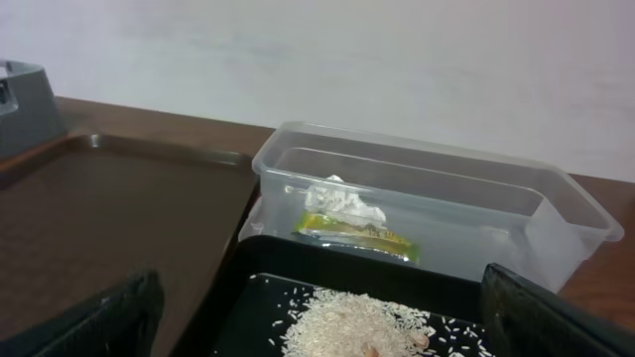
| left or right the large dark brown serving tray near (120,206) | left |
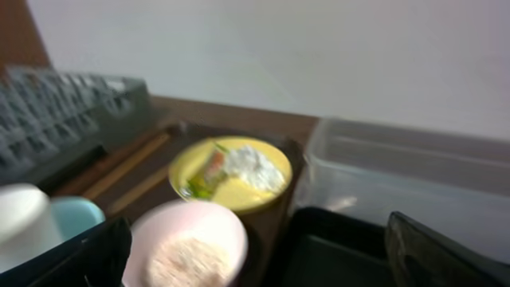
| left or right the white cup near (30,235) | left |
